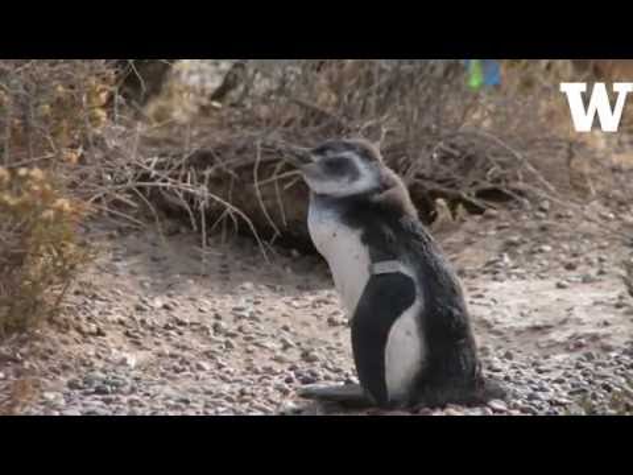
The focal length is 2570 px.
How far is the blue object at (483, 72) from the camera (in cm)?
1572.8
